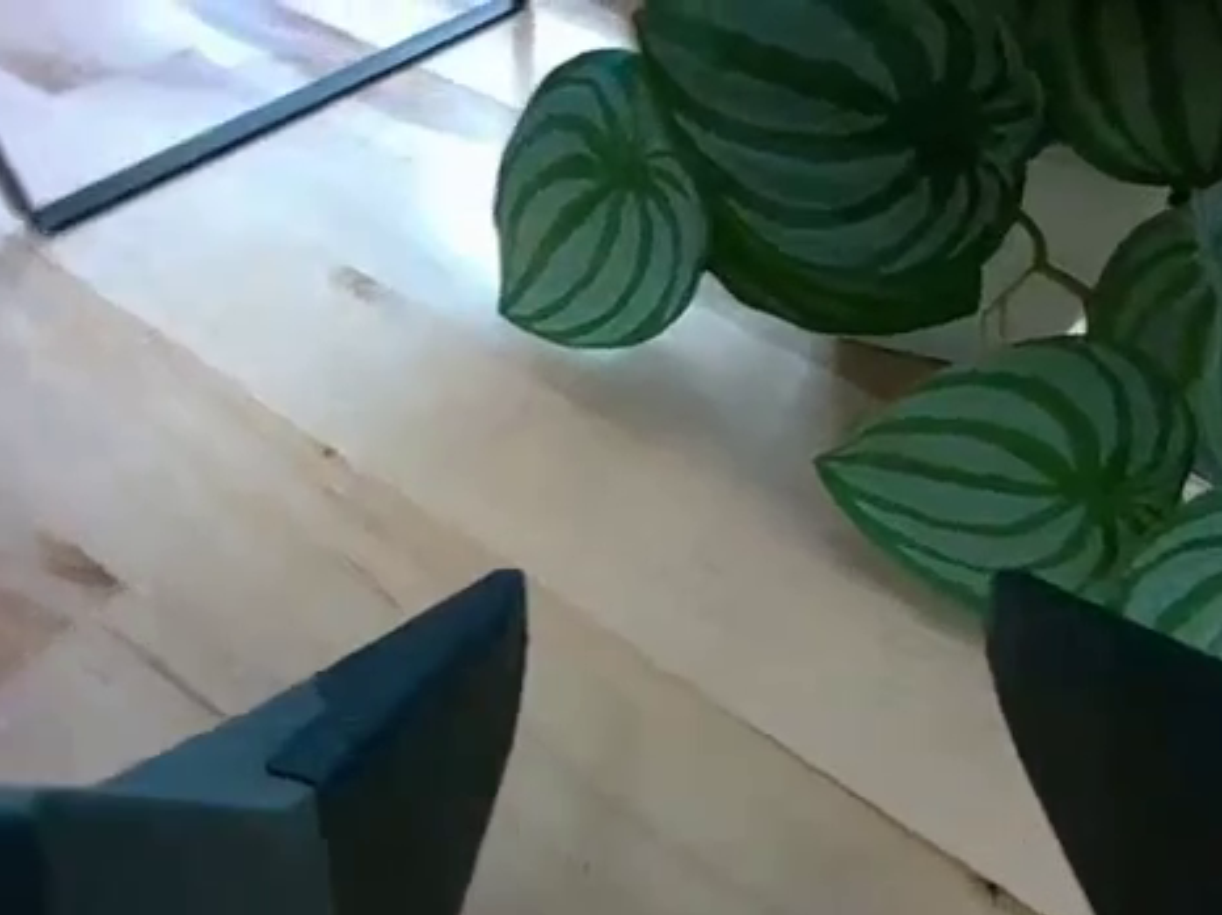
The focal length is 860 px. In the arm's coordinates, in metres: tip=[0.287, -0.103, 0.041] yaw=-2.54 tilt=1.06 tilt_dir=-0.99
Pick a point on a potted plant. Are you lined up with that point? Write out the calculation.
Potted plant: pixel (989, 308)
Where the gripper would land if lowered vertically: (748, 767)
Offset right in the picture ≈ 0.040 m
Offset up in the picture ≈ 0.062 m
Picture right, in the arm's axes = (cos(yaw), sin(yaw)) = (cos(-2.54), sin(-2.54)) = (-0.824, -0.566)
Picture up, in the arm's axes = (-sin(yaw), cos(yaw)) = (0.566, -0.824)
Move = offset right × picture right + offset up × picture up = 0.040 × (-0.824, -0.566) + 0.062 × (0.566, -0.824) = (0.002, -0.074) m
Target = tip + move = (0.287, -0.103) + (0.002, -0.074) = (0.289, -0.177) m
Distance to move = √(0.002² + (-0.074)²) = 0.074 m
Lined up (within 0.02 m)? 0.074 ≥ 0.02, so no
